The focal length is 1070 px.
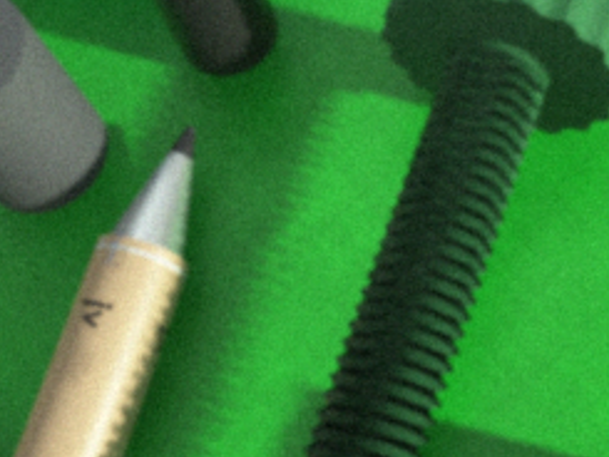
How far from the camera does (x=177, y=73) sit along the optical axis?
0.241 m

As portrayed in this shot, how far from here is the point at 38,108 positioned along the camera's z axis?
8.16 inches

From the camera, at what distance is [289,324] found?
0.700 ft

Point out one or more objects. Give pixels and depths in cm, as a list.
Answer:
- bolt (456, 187): 18.2 cm
- marker (73, 440): 19.4 cm

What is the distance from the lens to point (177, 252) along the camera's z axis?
0.212 meters

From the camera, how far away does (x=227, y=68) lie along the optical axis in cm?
23.4
